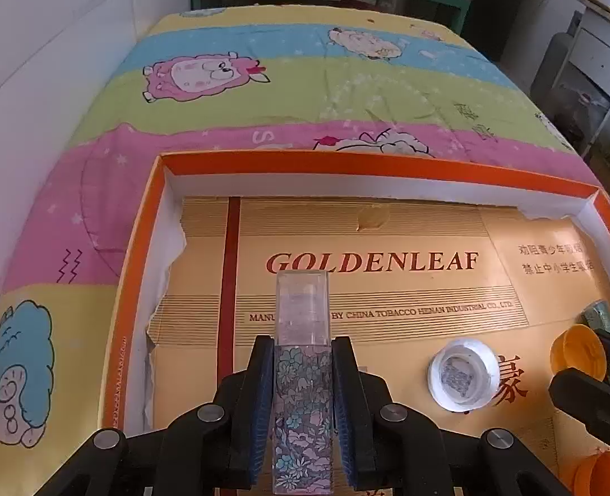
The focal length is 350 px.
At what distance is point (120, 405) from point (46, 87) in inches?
9.39

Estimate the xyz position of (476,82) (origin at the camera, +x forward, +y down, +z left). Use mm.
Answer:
(339, -196, -202)

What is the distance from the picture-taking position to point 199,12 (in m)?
0.432

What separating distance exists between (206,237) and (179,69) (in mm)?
220

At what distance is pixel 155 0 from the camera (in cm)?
42.9

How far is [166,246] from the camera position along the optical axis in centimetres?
15.8

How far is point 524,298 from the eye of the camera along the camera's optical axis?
6.31 inches

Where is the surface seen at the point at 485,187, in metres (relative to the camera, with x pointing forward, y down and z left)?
(0.188, -0.037, -0.109)

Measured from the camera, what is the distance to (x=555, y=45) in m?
1.159

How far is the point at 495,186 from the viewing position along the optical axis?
0.616 feet

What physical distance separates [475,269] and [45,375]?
0.220 meters

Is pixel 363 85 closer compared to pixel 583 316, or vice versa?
pixel 583 316

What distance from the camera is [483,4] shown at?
1.492m

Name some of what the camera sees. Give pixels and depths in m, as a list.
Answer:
- floral tube (304,411): 0.102 m
- cartoon sheet (312,97): 0.264 m
- gold card (424,321): 0.147 m

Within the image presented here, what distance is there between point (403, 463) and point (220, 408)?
0.047m

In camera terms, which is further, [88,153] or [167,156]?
[88,153]

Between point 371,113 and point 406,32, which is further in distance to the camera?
point 406,32

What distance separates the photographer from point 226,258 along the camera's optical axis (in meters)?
0.160
